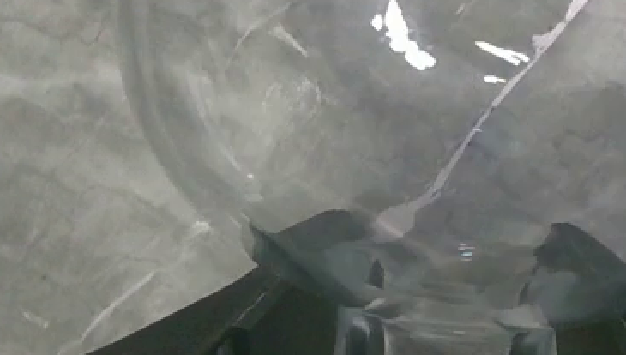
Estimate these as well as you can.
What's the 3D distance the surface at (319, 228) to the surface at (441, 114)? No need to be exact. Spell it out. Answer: Four centimetres
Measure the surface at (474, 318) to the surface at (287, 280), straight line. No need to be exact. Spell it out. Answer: Six centimetres
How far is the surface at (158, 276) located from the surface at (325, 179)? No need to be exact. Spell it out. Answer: Four centimetres
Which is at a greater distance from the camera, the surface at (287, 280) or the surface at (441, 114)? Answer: The surface at (441, 114)
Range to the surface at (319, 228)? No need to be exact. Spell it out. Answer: Sixteen centimetres
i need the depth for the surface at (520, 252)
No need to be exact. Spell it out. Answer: Fifteen centimetres
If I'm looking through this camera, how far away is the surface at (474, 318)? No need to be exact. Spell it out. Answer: Fifteen centimetres
